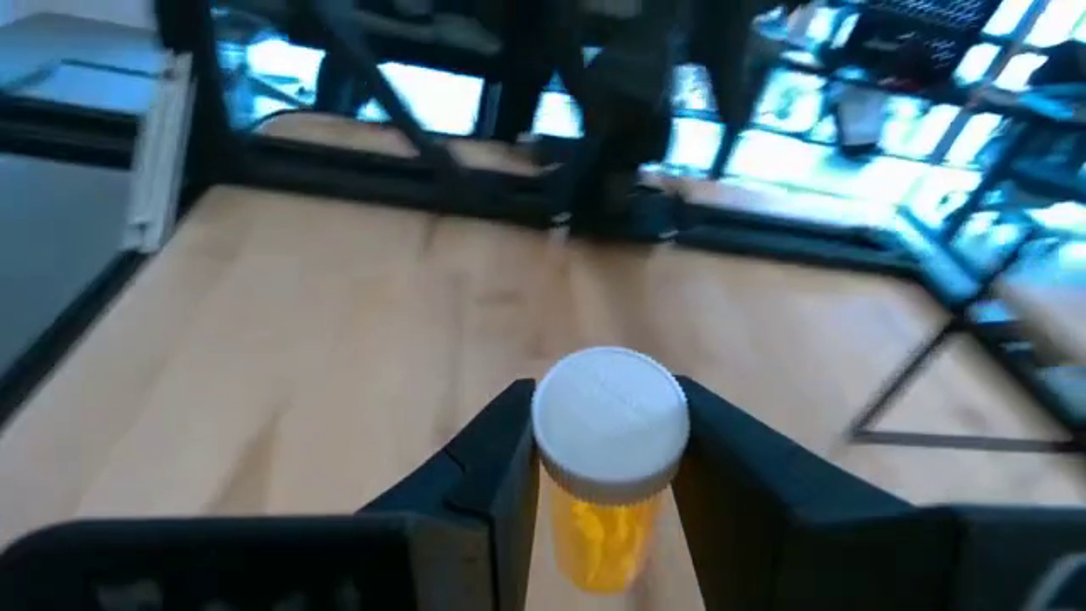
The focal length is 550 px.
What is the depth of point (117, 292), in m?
0.352
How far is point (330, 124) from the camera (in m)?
0.582
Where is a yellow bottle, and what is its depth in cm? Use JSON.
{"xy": [608, 401], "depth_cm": 9.1}
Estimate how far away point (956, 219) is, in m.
2.921
